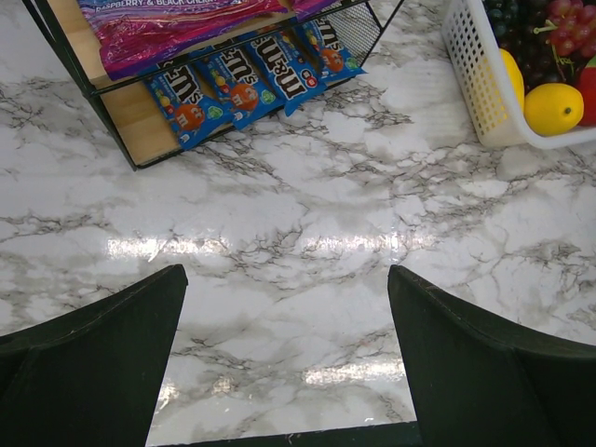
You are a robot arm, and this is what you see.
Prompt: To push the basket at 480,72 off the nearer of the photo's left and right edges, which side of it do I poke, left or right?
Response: left

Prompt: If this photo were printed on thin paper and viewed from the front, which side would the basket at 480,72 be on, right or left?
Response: right

